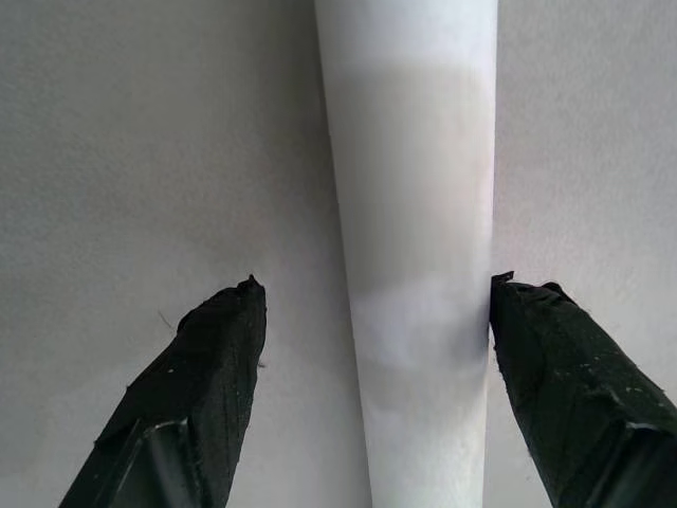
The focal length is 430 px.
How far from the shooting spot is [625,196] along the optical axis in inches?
4.59

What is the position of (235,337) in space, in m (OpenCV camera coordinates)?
(-0.018, 0.016, 0.076)

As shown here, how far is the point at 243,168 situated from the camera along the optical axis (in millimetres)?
107

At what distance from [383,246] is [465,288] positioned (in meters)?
0.019

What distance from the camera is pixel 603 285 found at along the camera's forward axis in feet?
0.417

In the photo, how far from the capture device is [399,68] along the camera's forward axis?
71mm

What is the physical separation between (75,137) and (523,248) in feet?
0.389

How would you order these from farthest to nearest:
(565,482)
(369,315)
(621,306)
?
(621,306) > (369,315) > (565,482)

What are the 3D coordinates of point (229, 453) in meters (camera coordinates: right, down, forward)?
(-0.019, 0.035, 0.072)

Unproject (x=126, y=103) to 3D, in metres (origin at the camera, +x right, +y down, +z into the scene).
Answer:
(-0.050, -0.034, 0.099)

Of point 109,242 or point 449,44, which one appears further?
point 109,242

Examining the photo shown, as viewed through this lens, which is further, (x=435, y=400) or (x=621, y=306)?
(x=621, y=306)

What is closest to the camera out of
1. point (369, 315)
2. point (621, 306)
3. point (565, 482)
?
point (565, 482)

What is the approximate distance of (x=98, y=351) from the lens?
0.415 ft

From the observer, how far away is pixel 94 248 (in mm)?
114

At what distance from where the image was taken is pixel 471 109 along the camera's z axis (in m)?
0.077

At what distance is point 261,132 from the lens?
104 mm

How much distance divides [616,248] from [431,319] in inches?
2.89

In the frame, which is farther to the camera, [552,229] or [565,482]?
[552,229]

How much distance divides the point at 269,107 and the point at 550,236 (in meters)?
0.083

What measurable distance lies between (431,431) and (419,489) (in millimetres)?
21

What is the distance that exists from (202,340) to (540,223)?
0.092 metres

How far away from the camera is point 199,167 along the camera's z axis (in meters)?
0.107
